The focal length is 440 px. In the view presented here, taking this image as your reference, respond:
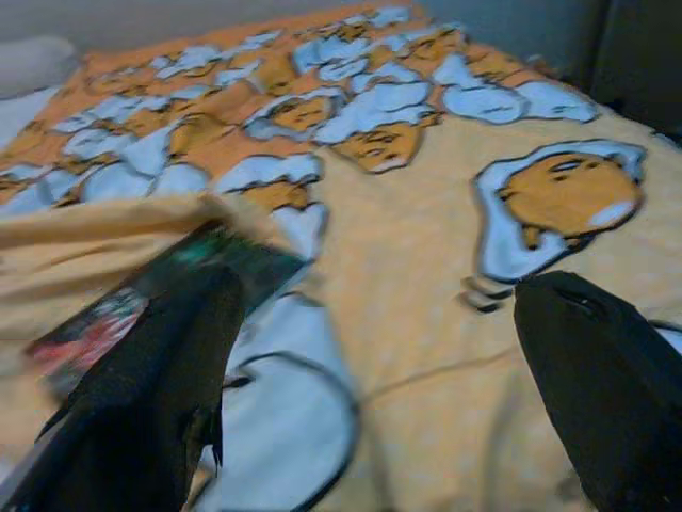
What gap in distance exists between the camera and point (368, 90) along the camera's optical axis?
2.327 feet

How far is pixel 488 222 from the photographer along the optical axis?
39.7 cm

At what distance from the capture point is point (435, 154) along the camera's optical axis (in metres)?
0.514

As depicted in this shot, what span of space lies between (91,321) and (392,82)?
1.866 feet

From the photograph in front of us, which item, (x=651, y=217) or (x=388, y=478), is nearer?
(x=388, y=478)

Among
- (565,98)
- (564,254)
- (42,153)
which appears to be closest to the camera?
(564,254)

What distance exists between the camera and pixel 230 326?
3.69 inches

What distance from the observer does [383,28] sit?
3.281 ft

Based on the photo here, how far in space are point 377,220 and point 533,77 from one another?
40.4cm

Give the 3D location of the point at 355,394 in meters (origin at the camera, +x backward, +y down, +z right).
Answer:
(-0.285, 0.087, 0.007)

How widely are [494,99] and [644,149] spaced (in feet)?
0.682

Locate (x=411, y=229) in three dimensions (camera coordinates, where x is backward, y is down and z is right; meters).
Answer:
(-0.411, -0.027, 0.062)

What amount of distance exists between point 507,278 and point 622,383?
29.1 centimetres

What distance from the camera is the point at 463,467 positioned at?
26.7 cm

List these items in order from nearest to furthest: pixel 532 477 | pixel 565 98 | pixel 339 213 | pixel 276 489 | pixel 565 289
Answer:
pixel 565 289, pixel 276 489, pixel 532 477, pixel 339 213, pixel 565 98

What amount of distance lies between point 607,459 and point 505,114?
1.847ft

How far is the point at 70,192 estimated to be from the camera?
565 mm

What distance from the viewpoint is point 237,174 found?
1.810 feet

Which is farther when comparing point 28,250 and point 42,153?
point 42,153

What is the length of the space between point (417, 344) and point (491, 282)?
0.081m

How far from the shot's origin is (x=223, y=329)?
87 mm

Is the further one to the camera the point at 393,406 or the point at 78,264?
the point at 78,264

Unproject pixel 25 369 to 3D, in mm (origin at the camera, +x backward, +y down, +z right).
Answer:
(-332, 83, -241)
